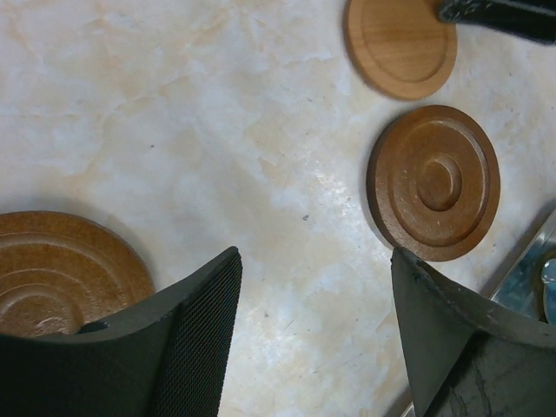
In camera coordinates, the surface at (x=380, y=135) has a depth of 24.9 cm.
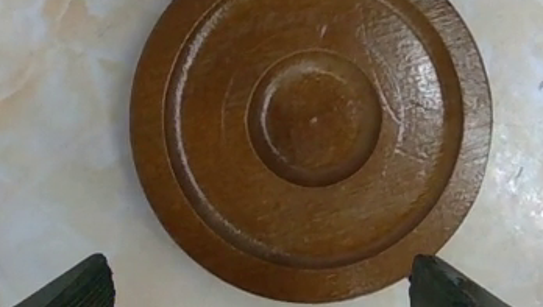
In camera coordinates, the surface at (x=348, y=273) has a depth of 20.5 cm.
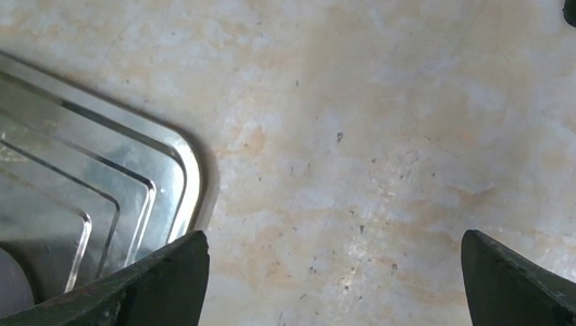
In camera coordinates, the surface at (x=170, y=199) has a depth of 33.2 cm.
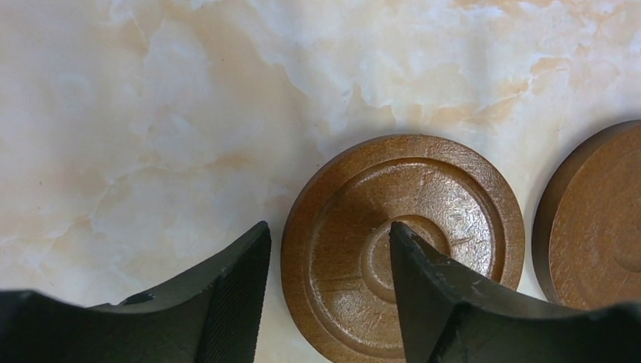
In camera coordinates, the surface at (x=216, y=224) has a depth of 15.0 cm.
